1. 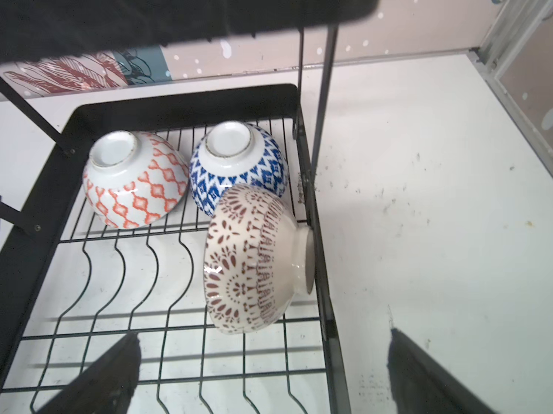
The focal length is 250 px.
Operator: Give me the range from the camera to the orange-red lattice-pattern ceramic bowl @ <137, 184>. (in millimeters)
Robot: 243 mm
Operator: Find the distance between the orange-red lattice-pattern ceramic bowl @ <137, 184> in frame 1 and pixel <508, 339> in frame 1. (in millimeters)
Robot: 366 mm
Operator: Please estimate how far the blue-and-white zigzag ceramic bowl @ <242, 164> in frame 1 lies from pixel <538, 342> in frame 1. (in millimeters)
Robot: 298 mm
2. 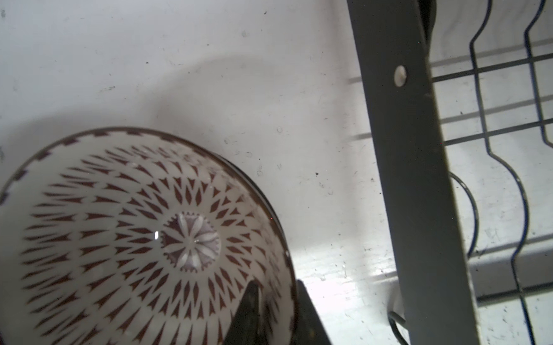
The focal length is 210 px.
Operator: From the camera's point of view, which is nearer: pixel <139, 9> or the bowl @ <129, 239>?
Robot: The bowl @ <129, 239>
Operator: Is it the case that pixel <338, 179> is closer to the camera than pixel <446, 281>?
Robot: No
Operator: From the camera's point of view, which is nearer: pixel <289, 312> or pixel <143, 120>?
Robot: Pixel <289, 312>
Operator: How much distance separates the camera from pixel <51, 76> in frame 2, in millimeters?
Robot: 147 mm
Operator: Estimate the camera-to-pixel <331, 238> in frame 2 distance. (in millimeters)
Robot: 148 mm
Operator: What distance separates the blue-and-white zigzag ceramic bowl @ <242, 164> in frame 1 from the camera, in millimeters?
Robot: 239 mm
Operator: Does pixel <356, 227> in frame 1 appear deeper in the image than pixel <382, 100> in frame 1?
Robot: No
